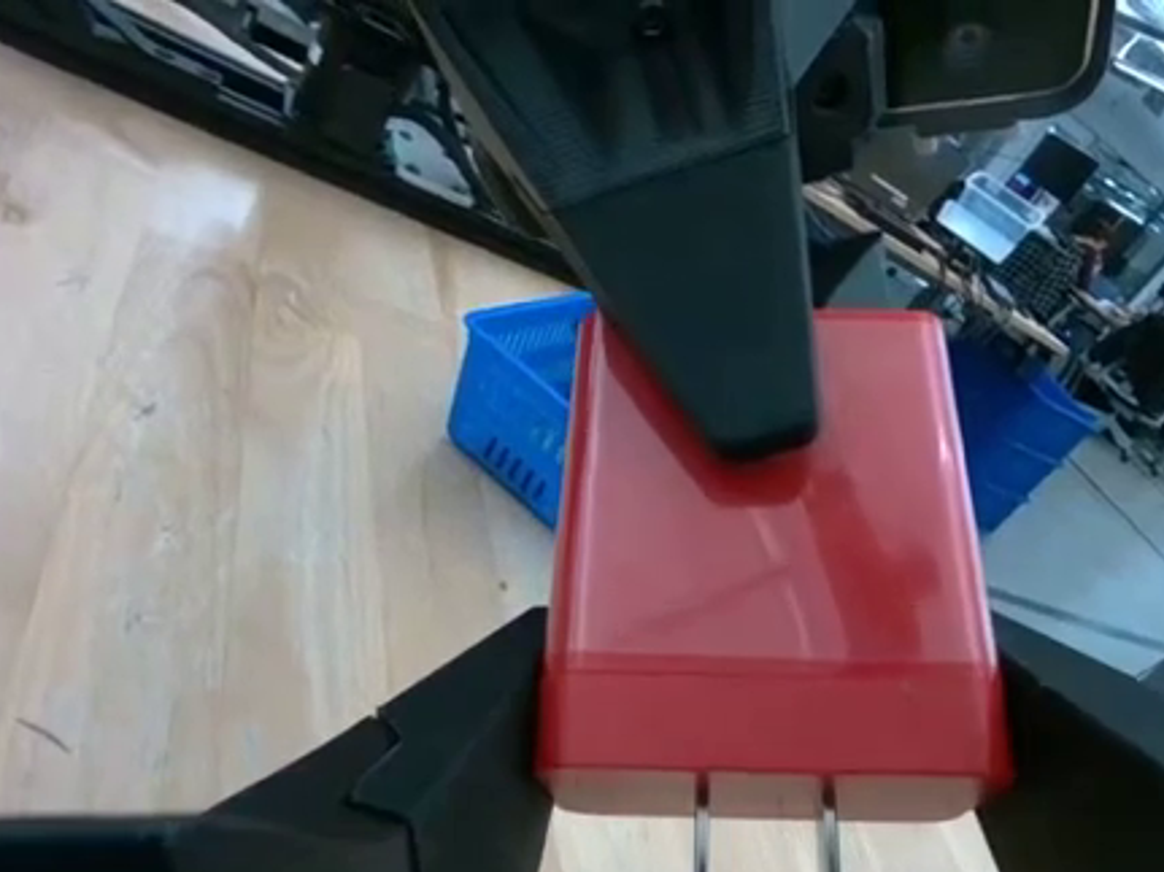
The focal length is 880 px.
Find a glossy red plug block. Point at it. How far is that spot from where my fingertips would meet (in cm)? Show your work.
Where the fingertips would meet: at (750, 638), depth ≈ 10.9 cm
Glossy red plug block: at (773, 662), depth ≈ 8.3 cm
Forward = object depth - fingertip depth = 8.3 - 10.9 = -2.6 cm
Right of the fingertips ≈ 0.0 cm
Down from the fingertips ≈ -0.2 cm
Straight-line distance = √(forward² + right² + down²) = √((-2.6)² + 0.0² + (-0.2)²) = 2.6 cm
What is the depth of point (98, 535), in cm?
24.5
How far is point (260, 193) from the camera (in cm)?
44.5
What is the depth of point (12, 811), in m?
0.184
